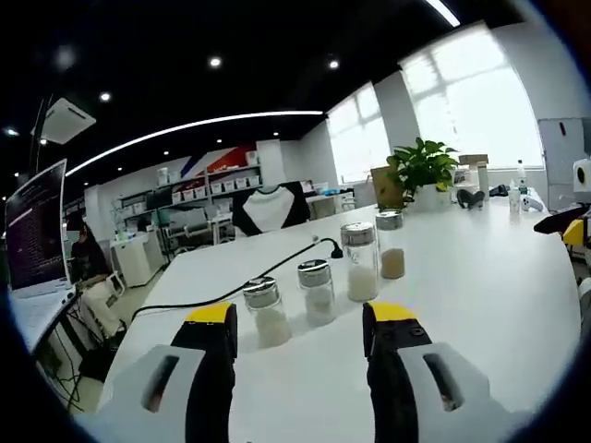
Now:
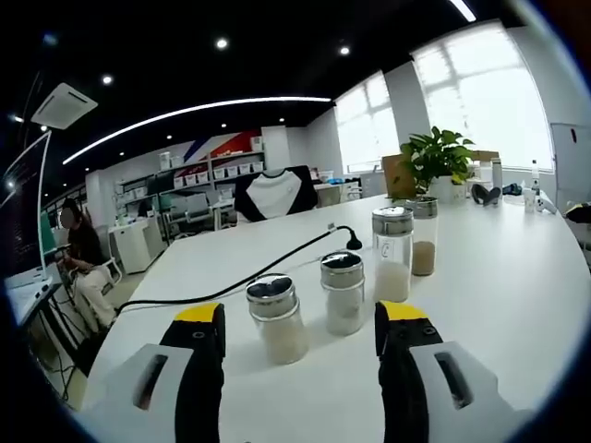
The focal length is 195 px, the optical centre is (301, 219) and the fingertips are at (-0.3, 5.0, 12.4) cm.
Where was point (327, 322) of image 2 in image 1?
[306, 316]
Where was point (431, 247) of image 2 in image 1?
[401, 253]
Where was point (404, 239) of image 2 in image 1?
[371, 248]
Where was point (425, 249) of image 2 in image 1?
[395, 255]
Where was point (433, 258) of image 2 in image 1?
[403, 263]
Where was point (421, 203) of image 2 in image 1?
[389, 216]
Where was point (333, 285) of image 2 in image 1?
[308, 285]
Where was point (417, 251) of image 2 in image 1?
[388, 257]
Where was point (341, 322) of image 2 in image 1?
[315, 315]
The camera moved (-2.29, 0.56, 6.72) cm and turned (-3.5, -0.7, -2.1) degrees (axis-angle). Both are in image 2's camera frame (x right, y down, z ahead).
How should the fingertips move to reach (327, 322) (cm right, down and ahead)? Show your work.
In image 1: (306, 316)
Lens distortion: too large to triangulate
Depth by eye ~ 20.0 cm
Right of the camera ~ 3.0 cm
Down from the camera ~ 11.9 cm
Offset = (right, down, depth) - fingertips = (3.0, 11.9, 20.0) - (-0.3, 5.0, 12.4) = (3.3, 6.9, 7.6) cm
If I closed now, would that point be between the fingertips? no
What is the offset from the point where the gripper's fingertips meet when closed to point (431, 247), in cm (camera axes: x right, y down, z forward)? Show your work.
In image 1: (401, 253)
Lens distortion: too large to triangulate
Depth by eye ~ 25.8 cm
Right of the camera ~ 20.7 cm
Down from the camera ~ 4.6 cm
Offset = (right, down, depth) - fingertips = (20.7, 4.6, 25.8) - (-0.3, 5.0, 12.4) = (21.0, -0.4, 13.4) cm
If I closed now, would that point be between the fingertips? no
